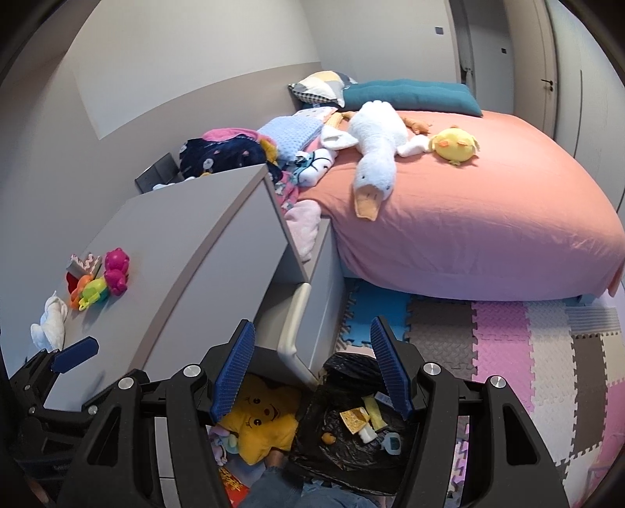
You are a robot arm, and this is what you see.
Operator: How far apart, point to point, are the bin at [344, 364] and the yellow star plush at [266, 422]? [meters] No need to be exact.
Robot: 0.35 m.
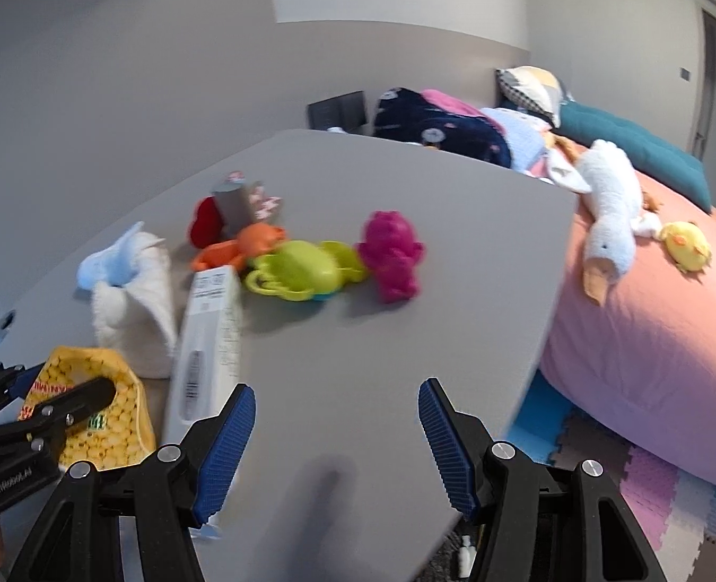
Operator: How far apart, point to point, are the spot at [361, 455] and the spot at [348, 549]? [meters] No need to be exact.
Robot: 0.05 m.
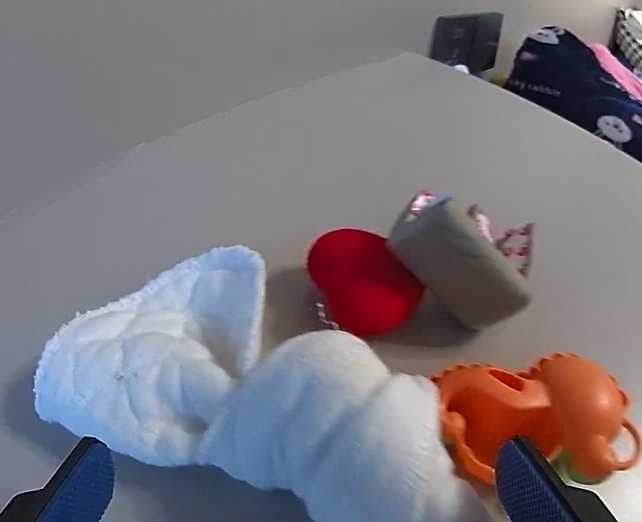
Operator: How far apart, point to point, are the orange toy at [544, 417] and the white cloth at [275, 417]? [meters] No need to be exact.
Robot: 0.09 m.
